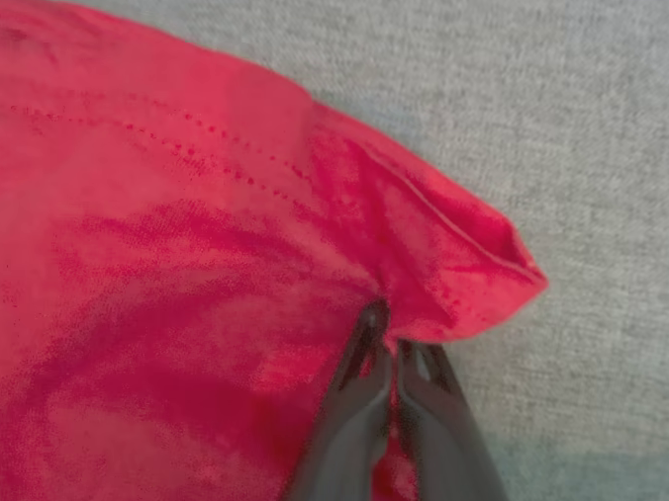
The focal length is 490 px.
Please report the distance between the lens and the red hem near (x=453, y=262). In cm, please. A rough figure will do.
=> 9 cm
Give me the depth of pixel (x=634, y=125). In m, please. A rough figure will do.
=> 0.08 m
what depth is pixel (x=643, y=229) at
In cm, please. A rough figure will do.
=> 8 cm
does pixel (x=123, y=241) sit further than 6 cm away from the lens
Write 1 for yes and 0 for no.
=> 1
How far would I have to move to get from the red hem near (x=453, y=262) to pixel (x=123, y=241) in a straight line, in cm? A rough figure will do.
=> 6 cm
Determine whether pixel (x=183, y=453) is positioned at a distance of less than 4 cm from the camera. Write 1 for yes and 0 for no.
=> 0
